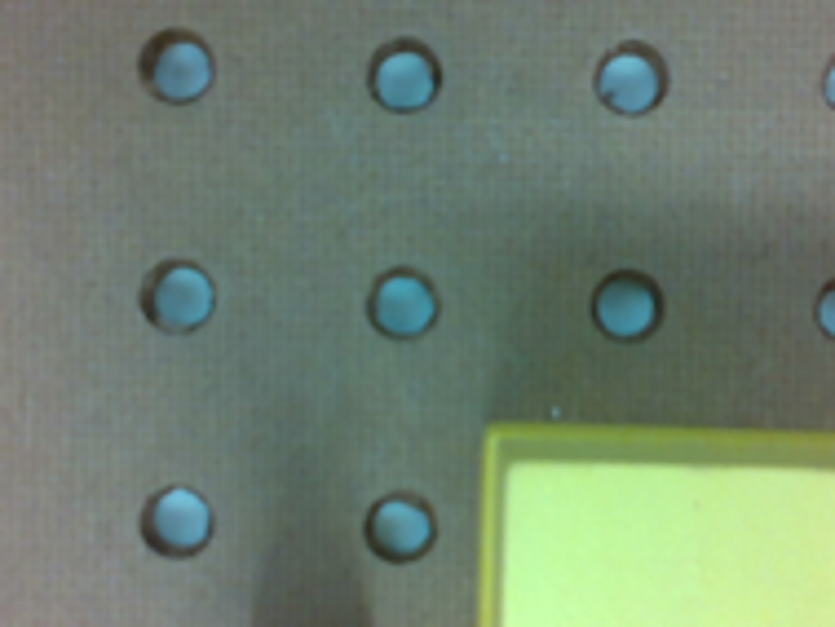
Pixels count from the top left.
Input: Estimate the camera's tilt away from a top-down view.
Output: 2°
